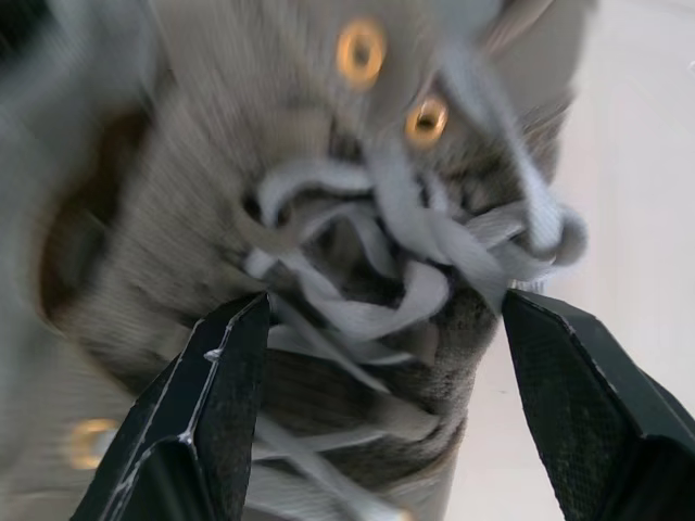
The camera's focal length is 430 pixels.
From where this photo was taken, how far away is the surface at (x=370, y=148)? 85mm
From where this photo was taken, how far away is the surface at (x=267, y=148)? 84mm
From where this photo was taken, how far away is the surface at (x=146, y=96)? 83mm
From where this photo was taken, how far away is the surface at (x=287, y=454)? 96mm
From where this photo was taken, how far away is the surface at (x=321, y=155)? 85mm
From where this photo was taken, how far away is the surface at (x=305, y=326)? 99mm
